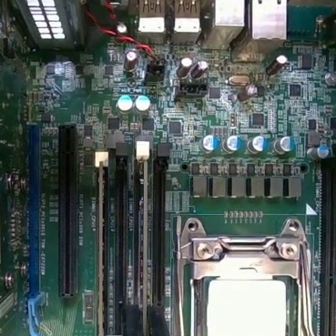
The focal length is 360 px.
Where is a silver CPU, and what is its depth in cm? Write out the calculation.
Location: (245, 312)
Endpoints: (207, 314), (286, 316)
Apparent size = √((286 - 207)² + (316 - 314)²) = 79 px
Real size ≈ 4.3 cm
Distance = focal length × real size / apparent size = 360 × 4.3 / 79 = 19.6 cm
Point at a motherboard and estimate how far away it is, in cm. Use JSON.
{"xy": [234, 103], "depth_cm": 19.6}
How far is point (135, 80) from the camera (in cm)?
19.5
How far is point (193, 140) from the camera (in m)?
0.196
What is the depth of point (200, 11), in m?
0.182
